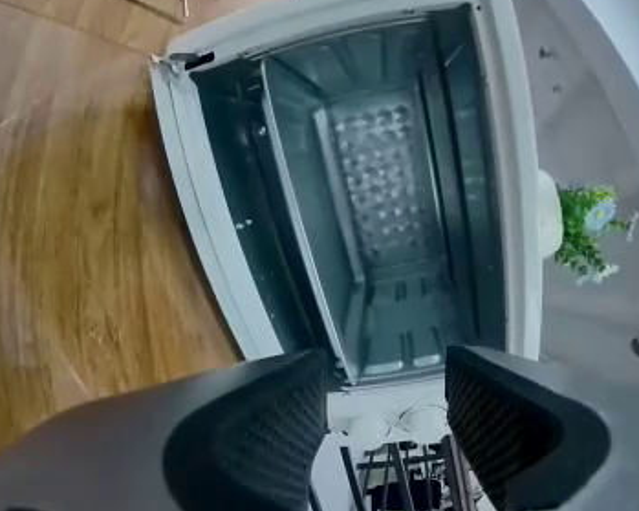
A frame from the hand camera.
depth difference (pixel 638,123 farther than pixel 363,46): 44.6 cm
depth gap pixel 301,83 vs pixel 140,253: 8.6 cm
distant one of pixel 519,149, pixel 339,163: Pixel 339,163
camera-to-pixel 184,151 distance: 18.8 cm
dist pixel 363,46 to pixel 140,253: 23.3 cm
